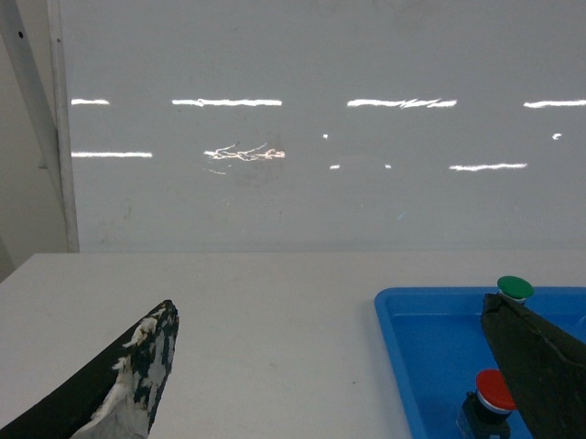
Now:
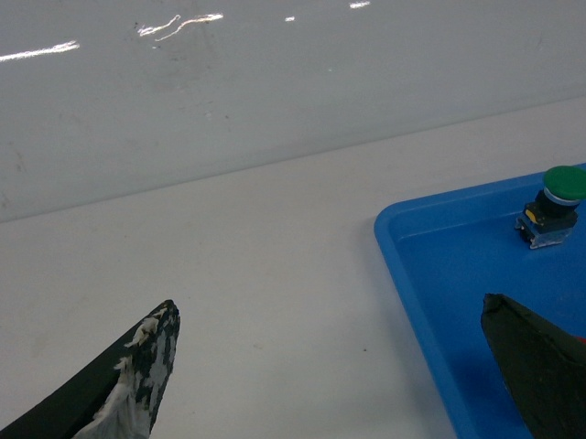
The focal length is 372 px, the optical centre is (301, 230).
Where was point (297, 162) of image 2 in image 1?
[324, 254]
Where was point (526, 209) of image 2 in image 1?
hidden
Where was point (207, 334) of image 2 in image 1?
[236, 352]
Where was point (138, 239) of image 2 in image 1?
[196, 282]
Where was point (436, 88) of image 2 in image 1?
[436, 222]
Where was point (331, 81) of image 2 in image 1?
[359, 203]
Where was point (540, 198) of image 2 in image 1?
hidden
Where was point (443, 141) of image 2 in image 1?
[438, 260]
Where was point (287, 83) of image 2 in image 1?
[328, 198]
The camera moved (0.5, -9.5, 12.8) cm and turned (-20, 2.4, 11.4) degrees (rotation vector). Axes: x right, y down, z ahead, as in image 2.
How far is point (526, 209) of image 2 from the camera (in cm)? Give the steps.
Same point in image 1: hidden, so can't triangulate
Depth ≈ 33.7 cm
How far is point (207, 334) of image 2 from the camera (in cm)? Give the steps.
Same point in image 1: (236, 352)
Lens distortion: small
Without the rotation = (236, 352) rotated by (20, -2.4, -11.4) degrees = (235, 230)
Parallax in y = 230 − 334 = -104 px
Pixels from centre = 230 − 230 = 0 px
Depth = (focal length × move down − pixels from centre × move ahead) ÷ parallax = (372 × (-9.5) − 0 × 12.8) ÷ (-104) = (-3534 − 0) ÷ (-104) = -3534 ÷ (-104) = 34.0 cm
